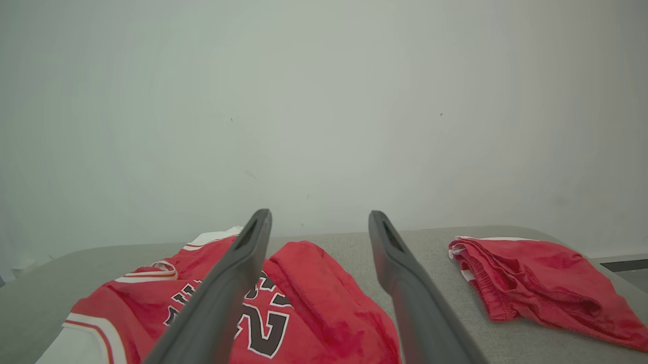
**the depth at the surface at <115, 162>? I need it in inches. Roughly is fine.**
30 in

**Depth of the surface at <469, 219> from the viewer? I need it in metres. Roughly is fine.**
0.73 m

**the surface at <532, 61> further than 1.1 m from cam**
no

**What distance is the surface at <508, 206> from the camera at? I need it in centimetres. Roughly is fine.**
71 cm

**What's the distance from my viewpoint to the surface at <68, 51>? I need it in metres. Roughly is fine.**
0.67 m

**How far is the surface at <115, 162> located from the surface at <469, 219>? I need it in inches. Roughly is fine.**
43 in

